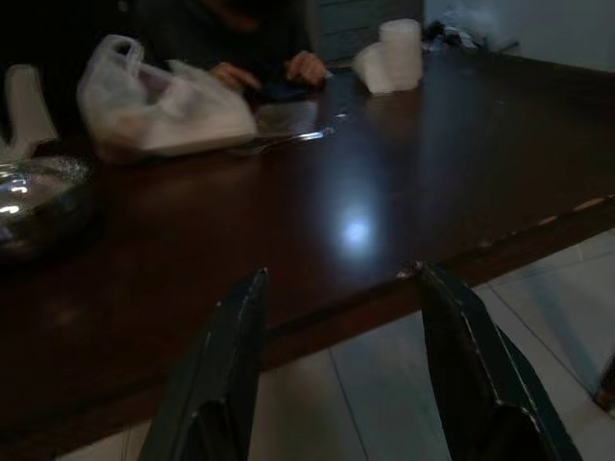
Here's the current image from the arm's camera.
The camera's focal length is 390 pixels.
If I'm looking through this camera, how far away is the bag near column 169, row 97? [centimeters] No need to be exact. Say it as you would aloud.

fifty-seven centimetres

If I'm looking through this camera, how far away is pixel column 441, row 414? [centimeters] No need to be exact. Say it as you would aloud.

nine centimetres

If I'm looking through this camera, how far away is pixel column 371, row 268? [centimeters] No need to be exact. Say it as you would aloud.

thirty-three centimetres

If I'm looking through this camera, how far away is pixel column 333, row 410? [centimeters] No need to be exact. Say it as you would aloud.

ninety centimetres

If I'm looking through this camera, how far away is pixel column 27, row 355? [centimeters] No need to be exact. Say it as you would aloud.

thirty centimetres

If I'm looking through this camera, how far away is pixel column 293, row 352? [centimeters] No need to be exact. Say it as you would aloud.

thirty-one centimetres

